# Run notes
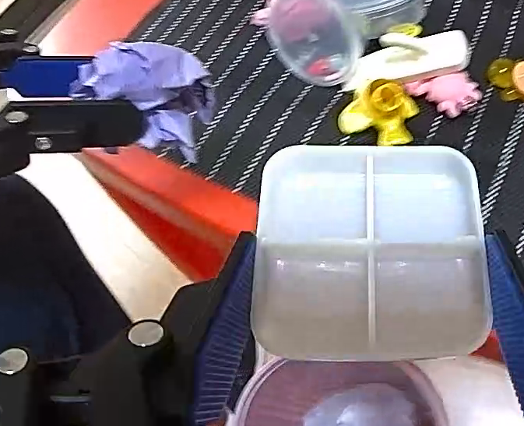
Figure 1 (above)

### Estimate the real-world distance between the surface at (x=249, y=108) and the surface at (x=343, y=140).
Roughly 6.5 cm.

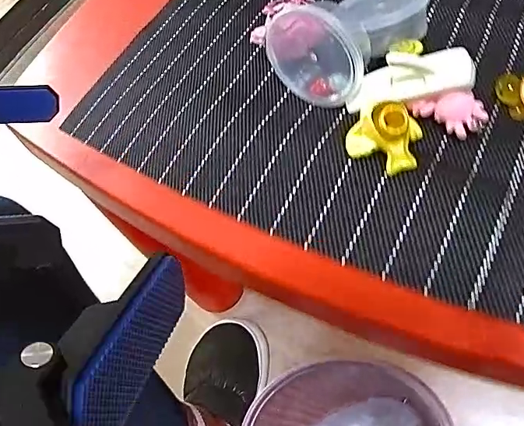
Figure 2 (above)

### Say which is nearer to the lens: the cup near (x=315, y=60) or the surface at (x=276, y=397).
The cup near (x=315, y=60).

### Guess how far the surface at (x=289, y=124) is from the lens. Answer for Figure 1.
Roughly 26.5 cm.

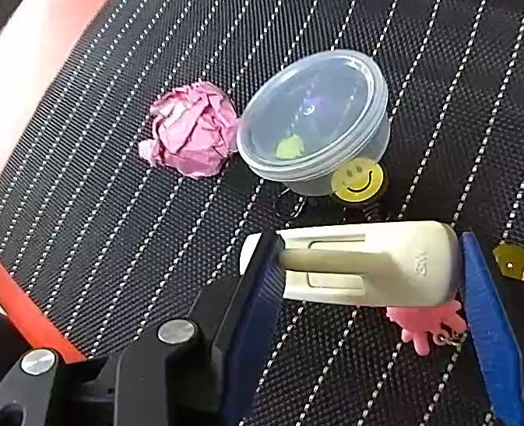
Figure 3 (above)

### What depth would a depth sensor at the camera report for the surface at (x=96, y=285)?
Roughly 22.5 cm.

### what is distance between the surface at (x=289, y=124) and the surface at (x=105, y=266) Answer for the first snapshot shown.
Roughly 71.9 cm.

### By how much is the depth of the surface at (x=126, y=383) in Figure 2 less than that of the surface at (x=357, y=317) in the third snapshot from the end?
2.3 cm.

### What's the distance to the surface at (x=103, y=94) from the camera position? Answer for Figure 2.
Roughly 33.8 cm.

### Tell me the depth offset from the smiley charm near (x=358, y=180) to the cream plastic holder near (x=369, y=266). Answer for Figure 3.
Roughly -4.9 cm.

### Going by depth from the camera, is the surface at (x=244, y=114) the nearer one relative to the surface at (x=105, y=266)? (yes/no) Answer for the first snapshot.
Yes.

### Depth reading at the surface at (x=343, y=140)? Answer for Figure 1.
Roughly 24.7 cm.

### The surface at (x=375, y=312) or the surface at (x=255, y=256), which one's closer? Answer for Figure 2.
The surface at (x=375, y=312).

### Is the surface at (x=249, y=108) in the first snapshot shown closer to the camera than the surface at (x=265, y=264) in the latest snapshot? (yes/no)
No.

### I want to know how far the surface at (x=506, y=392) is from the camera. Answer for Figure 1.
Roughly 55.7 cm.

